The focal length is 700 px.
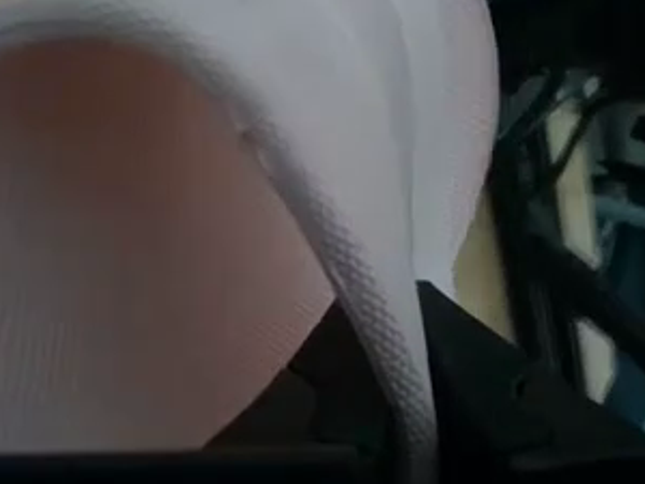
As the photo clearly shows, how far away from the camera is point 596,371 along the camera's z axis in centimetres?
60.2

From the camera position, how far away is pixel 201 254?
13.0 cm

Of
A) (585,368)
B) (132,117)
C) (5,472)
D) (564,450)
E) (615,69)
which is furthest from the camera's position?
(585,368)

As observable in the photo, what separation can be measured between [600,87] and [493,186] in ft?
0.30

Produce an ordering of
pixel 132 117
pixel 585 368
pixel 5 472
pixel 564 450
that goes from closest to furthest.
pixel 5 472
pixel 564 450
pixel 132 117
pixel 585 368

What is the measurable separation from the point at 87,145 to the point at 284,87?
51 mm

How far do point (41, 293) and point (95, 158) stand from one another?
2.6cm

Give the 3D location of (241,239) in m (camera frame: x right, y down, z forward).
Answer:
(-0.015, -0.001, 0.130)

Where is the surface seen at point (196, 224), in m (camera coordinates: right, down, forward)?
(-0.023, -0.003, 0.128)

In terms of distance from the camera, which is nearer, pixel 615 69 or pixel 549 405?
pixel 549 405

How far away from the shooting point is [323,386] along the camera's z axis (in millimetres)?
72

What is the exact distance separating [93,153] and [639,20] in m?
0.34

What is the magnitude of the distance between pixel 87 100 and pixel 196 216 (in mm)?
29

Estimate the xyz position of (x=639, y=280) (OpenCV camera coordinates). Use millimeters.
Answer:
(905, 108, 1986)

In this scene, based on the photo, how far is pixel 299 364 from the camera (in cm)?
7.7

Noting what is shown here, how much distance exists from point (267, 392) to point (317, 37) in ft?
0.16

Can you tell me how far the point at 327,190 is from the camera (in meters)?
0.08

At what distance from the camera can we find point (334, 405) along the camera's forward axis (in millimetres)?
68

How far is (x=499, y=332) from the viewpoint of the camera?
19.01 inches

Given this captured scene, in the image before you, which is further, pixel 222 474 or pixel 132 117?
pixel 132 117

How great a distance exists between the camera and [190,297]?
132 mm

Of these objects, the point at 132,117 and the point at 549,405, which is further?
the point at 132,117

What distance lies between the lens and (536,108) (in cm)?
42.5
